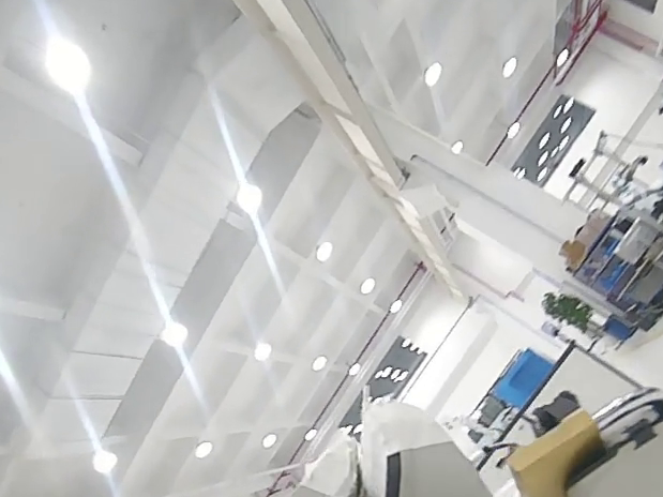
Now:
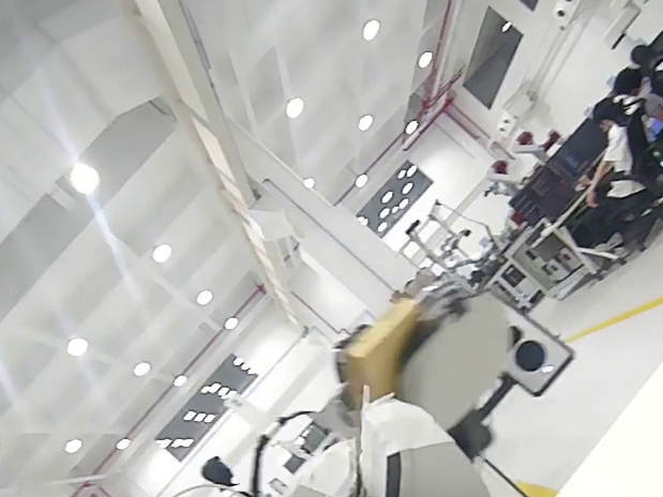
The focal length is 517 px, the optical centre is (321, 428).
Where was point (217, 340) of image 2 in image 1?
[384, 324]
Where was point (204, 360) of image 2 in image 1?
[374, 346]
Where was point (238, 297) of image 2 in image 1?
[399, 279]
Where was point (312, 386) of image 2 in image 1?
[484, 356]
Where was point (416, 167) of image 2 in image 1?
[573, 100]
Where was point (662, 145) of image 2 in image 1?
out of view
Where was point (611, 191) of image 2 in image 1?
out of view
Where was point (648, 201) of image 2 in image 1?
out of view
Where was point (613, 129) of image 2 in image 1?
out of view
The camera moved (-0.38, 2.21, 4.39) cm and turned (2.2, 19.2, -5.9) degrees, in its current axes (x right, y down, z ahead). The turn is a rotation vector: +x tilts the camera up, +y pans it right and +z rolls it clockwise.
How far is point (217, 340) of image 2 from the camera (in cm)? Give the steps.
Same point in image 1: (384, 324)
Lens distortion: small
Without the rotation = (384, 324) rotated by (-2.2, -19.2, 5.9) degrees = (219, 342)
Disparity in x = 219 - 217 = 2 px, too small to triangulate
Estimated depth ≈ 675.9 cm
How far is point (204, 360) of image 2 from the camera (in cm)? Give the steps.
Same point in image 1: (374, 346)
Lens distortion: small
Without the rotation = (374, 346) rotated by (-2.2, -19.2, 5.9) degrees = (206, 362)
Disparity in x = 206 - 204 = 2 px, too small to triangulate
Estimated depth ≈ 673.3 cm
